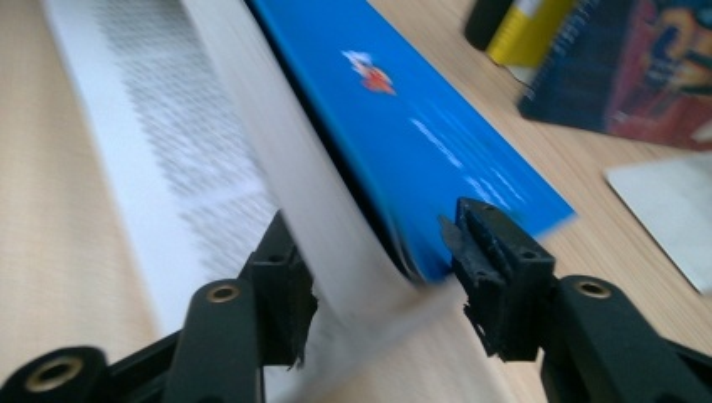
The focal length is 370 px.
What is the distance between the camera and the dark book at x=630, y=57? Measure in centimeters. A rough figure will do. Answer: The camera is 22 cm from the dark book at x=630, y=57.
